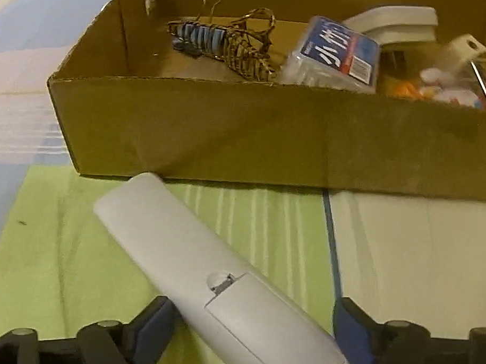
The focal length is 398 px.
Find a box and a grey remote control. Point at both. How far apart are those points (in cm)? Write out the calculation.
Box: at (318, 139), depth ≈ 18.4 cm
Grey remote control: at (227, 292), depth ≈ 16.2 cm
Gap in the image plane ≈ 8.0 cm
Depth gap = 18.4 - 16.2 = 2.2 cm
Straight-line distance = sqrt(gap in the image plane^2 + depth gap^2) = sqrt(8.0^2 + 2.2^2) = 8.3 cm
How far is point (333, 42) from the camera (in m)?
0.24
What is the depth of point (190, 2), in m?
0.33
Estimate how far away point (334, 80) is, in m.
0.23
